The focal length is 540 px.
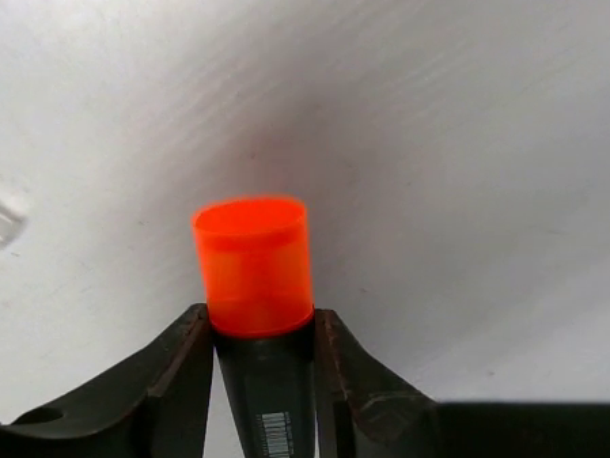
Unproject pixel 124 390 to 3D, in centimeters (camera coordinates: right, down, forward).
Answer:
(-2.9, 2.6, 8.4)

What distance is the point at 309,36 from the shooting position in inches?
5.83

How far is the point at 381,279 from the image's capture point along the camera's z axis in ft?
0.611

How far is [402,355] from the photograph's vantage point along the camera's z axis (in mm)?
203

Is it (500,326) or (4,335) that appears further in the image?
(500,326)

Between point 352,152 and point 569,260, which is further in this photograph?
point 569,260

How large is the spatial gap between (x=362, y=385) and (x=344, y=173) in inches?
3.55

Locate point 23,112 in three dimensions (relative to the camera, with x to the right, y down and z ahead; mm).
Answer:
(-79, -33, 148)

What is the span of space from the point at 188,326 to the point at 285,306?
0.084 ft

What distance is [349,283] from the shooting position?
0.186m

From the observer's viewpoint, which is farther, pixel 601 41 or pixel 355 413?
pixel 601 41

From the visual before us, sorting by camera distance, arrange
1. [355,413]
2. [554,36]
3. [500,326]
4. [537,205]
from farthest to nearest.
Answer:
1. [500,326]
2. [537,205]
3. [554,36]
4. [355,413]

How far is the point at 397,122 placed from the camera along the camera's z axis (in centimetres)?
16.2

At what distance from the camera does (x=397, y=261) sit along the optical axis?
184 mm

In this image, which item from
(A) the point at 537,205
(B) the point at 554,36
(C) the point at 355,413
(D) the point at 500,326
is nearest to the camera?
(C) the point at 355,413

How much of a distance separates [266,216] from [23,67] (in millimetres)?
80

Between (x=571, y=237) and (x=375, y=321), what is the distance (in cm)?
7.3

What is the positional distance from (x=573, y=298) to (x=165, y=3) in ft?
0.559

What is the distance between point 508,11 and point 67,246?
148mm

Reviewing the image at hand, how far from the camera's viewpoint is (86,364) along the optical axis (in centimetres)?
19.0

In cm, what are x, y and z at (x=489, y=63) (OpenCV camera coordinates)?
(5.3, -4.7, 15.7)

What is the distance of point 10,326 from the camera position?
0.179 metres

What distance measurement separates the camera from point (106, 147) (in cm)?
15.6
